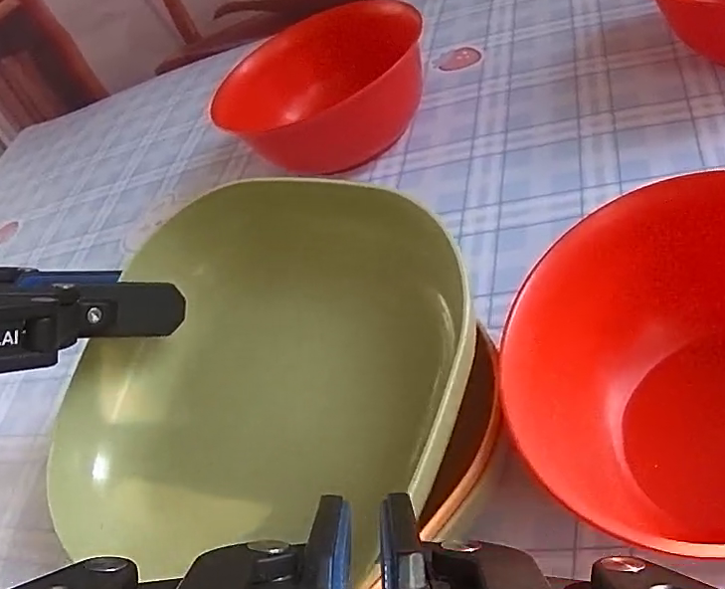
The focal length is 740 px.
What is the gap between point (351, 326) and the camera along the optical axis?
0.210 m

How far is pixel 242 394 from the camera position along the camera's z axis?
0.717ft

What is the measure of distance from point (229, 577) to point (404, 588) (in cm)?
2.4

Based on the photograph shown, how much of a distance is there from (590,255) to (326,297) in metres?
0.078

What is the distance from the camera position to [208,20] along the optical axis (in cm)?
67.0

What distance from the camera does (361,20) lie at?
0.389m

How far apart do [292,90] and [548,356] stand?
0.865 feet

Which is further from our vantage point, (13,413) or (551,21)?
(551,21)

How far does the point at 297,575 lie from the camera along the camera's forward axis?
95 millimetres

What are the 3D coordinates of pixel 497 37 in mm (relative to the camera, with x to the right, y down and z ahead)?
(78, -150, 409)

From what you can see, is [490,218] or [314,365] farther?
[490,218]

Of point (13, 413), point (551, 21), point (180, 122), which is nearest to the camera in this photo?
point (13, 413)

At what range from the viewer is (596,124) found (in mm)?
319

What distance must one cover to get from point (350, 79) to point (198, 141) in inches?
4.81

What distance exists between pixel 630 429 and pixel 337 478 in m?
0.090

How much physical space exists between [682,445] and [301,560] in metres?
0.144

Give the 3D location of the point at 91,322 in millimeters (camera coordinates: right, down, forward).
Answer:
(-84, 8, 222)

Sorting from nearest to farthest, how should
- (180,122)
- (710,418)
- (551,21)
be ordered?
(710,418) → (551,21) → (180,122)

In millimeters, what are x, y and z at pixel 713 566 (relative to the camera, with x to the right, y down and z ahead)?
(95, 72, 175)

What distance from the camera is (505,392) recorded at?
18.0 cm

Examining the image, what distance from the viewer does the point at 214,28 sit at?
0.676 metres

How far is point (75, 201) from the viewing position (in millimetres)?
499

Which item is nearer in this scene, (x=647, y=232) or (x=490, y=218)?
(x=647, y=232)
